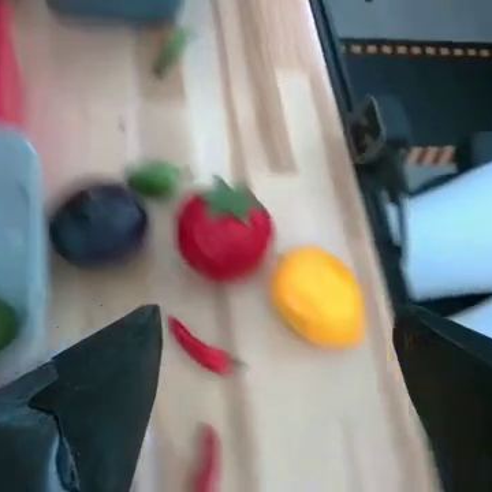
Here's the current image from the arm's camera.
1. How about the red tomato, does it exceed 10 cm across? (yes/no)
no
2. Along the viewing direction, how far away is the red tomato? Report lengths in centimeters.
28.2 cm
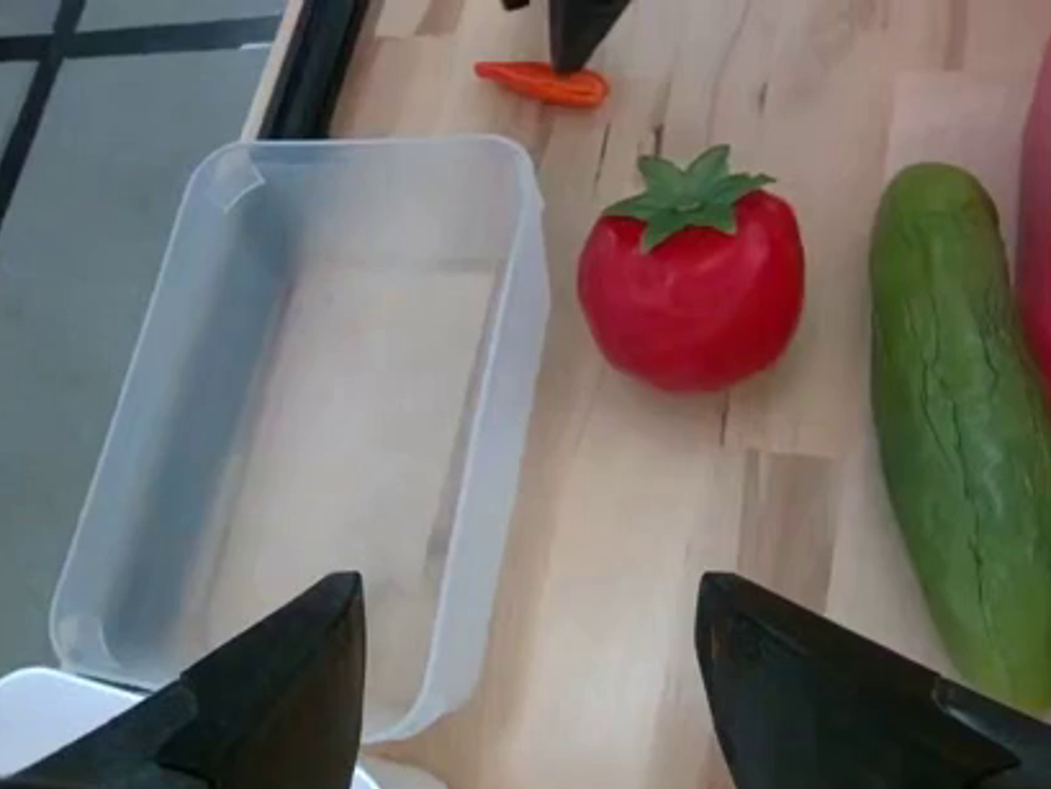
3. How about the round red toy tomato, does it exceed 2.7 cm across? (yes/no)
yes
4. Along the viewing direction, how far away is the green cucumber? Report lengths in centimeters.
21.4 cm
